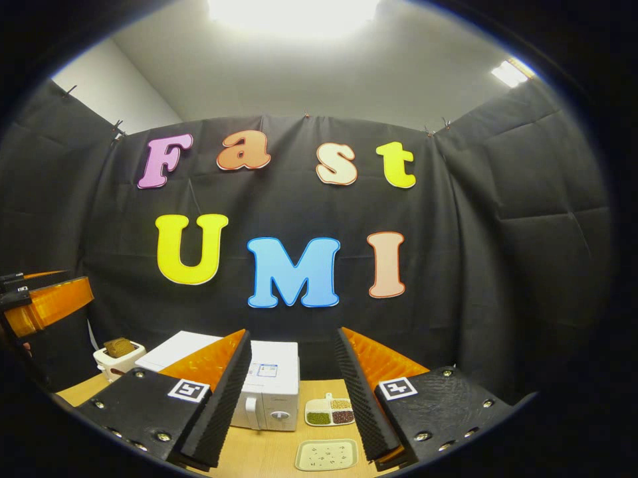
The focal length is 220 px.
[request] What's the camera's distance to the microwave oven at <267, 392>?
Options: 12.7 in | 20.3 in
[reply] 12.7 in
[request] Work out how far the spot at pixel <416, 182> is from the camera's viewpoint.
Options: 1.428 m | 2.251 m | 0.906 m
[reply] 0.906 m
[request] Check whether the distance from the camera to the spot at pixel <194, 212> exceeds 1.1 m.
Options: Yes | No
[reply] No
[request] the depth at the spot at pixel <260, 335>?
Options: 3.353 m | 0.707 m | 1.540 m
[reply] 0.707 m
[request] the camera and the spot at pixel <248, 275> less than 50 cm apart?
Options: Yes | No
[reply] No
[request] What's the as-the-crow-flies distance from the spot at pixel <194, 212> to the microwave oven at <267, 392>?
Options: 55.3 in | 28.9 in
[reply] 28.9 in
